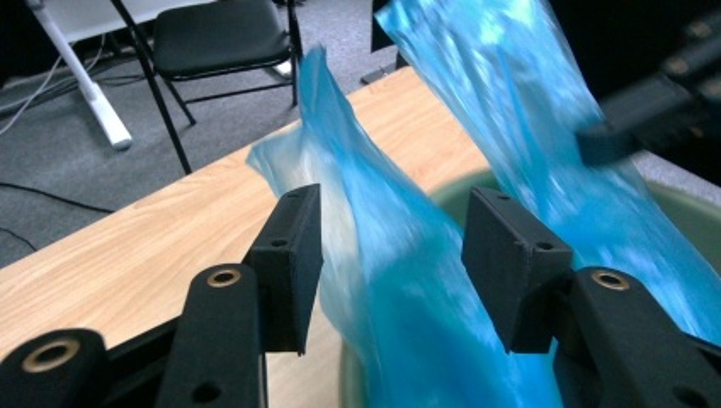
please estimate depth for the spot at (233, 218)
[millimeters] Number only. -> 422
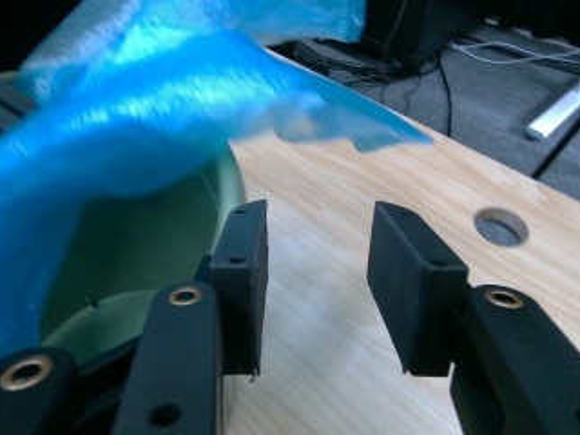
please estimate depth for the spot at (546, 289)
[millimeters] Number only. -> 342
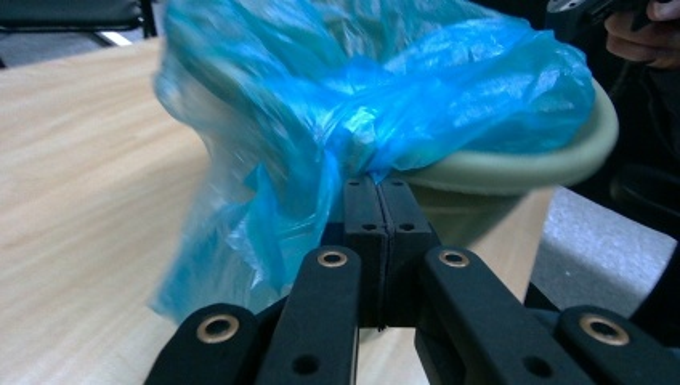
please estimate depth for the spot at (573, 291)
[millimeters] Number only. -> 1150
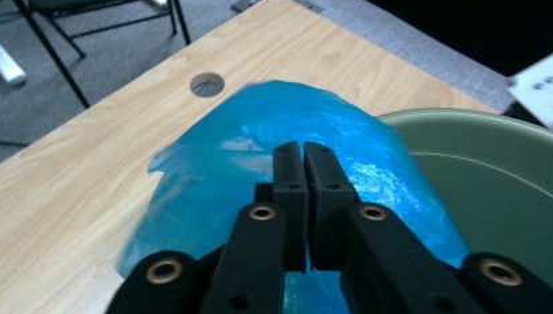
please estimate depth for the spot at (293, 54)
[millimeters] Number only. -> 464
